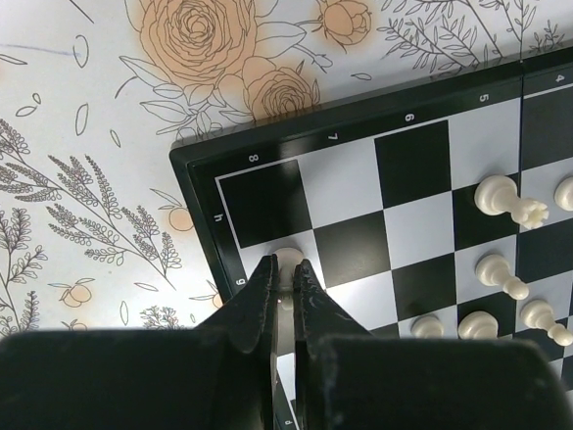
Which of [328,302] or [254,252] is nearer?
[328,302]

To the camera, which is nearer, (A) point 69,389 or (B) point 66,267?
(A) point 69,389

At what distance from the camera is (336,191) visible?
15.7 cm

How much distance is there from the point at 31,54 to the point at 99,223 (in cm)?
6.8

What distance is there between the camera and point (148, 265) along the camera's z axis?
17.6 centimetres

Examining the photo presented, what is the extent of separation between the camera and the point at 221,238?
15.7 cm

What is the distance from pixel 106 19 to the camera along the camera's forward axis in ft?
0.45

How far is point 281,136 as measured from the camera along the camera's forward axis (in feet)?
0.47

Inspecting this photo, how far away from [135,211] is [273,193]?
6.1 centimetres

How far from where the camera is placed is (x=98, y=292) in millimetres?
177

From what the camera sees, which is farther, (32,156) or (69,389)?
(32,156)

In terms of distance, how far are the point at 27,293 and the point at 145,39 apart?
0.12 meters

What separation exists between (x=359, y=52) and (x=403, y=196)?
6.1 cm

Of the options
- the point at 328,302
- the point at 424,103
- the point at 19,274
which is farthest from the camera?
the point at 19,274

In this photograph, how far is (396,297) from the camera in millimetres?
182

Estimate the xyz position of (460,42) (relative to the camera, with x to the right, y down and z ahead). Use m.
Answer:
(0.072, -0.072, 0.157)

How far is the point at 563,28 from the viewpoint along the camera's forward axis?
161 millimetres

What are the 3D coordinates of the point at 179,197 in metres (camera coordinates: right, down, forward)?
(-0.046, -0.008, 0.165)

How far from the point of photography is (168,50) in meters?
0.14

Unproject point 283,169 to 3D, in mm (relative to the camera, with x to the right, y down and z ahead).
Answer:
(-1, -18, 150)

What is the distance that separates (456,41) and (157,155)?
13.2cm

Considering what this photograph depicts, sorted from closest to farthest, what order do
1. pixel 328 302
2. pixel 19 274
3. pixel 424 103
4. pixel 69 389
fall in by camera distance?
pixel 69 389 < pixel 328 302 < pixel 424 103 < pixel 19 274

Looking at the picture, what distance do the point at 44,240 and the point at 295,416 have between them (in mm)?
152
